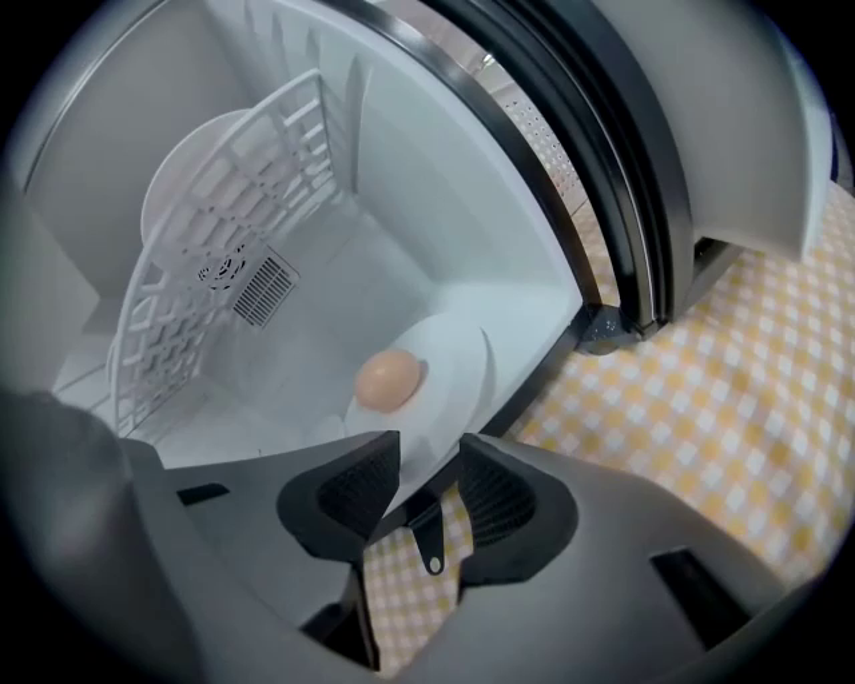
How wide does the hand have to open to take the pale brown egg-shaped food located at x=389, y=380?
42 millimetres.
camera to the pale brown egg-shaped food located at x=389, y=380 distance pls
140 millimetres.
